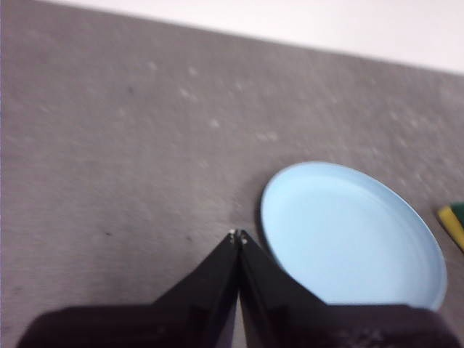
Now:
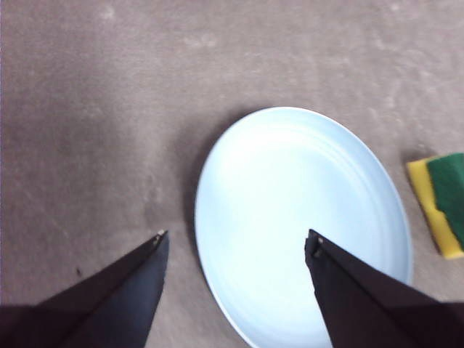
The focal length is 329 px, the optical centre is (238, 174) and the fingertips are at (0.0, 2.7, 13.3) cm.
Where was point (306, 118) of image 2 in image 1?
[336, 171]
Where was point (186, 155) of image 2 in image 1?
[256, 189]
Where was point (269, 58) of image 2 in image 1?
[313, 146]
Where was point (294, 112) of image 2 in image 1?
[328, 167]
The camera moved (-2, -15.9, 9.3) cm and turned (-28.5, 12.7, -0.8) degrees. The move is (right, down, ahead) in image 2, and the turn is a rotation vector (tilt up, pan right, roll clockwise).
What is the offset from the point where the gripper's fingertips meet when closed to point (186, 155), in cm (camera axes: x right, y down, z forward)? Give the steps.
Match in image 1: (256, 189)
Lens distortion: small
Without the rotation = (256, 189) rotated by (28.5, -12.7, 0.8) degrees = (180, 12)
Shift in y = 12 - 155 = -143 px
Pixels from centre = 12 - 174 = -162 px
Depth = (focal length * move down - pixels from centre * move ahead) / shift = (329 * (-15.9) - (-162) * 9.3) / (-143) = (-5231.1 - (-1506.6)) / (-143) = -3724.5 / (-143) = 26.0 cm
Right of the camera = (x - centre x) * depth / focal length = (186 - 238) * 26.0 / 329 = -4.1 cm
Down from the camera = (y - centre y) * depth / focal length = (155 - 174) * 26.0 / 329 = -1.5 cm
From the fingertips = (right, down, depth) - fingertips = (-4.1, -1.5, 26.0) - (0.0, 2.7, 13.3) = (-4.1, -4.2, 12.7) cm
Between the fingers? no
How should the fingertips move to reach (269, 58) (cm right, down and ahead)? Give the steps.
Match in image 1: (313, 146)
Lens distortion: small
Without the rotation = (313, 146) rotated by (28.5, -12.7, 0.8) degrees = (246, -39)
Shift in y = -39 - 58 = -97 px
Pixels from centre = -39 - 174 = -213 px
Depth = (focal length * move down - pixels from centre * move ahead) / shift = (329 * (-15.9) - (-213) * 9.3) / (-97) = (-5231.1 - (-1980.9)) / (-97) = -3250.2 / (-97) = 33.5 cm
Right of the camera = (x - centre x) * depth / focal length = (269 - 238) * 33.5 / 329 = 3.2 cm
Down from the camera = (y - centre y) * depth / focal length = (58 - 174) * 33.5 / 329 = -11.8 cm
From the fingertips = (right, down, depth) - fingertips = (3.2, -11.8, 33.5) - (0.0, 2.7, 13.3) = (3.2, -14.5, 20.2) cm
Between the fingers? no
